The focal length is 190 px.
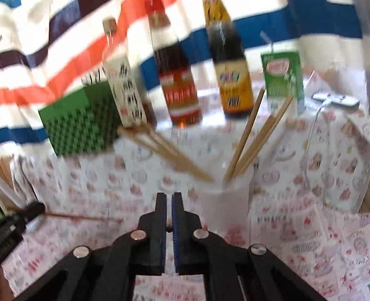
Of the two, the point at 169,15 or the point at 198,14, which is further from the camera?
the point at 169,15

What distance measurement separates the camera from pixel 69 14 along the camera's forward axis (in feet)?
0.906

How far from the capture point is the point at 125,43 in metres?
0.303

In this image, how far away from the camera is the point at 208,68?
0.315 metres

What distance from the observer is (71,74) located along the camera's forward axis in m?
0.380

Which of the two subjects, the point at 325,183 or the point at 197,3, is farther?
the point at 325,183

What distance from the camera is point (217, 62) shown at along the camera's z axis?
277 mm

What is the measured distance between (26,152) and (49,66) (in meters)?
0.285

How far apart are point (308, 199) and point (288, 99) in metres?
0.187

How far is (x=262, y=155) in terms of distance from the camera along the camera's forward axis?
0.303 meters

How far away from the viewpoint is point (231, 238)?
260 millimetres

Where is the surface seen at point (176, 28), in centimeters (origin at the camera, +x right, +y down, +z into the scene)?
(-1.0, -23.2, 29.7)

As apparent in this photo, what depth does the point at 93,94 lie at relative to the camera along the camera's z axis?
1.011 feet

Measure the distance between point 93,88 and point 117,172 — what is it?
185 millimetres

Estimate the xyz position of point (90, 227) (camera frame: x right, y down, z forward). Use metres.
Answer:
(-0.202, 0.168, 0.339)

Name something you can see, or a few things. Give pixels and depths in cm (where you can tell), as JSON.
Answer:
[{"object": "white cable", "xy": [309, 140]}, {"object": "cup", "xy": [225, 206], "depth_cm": 25.3}]

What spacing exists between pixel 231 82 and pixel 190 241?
25.9 cm

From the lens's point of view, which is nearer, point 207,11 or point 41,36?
point 207,11
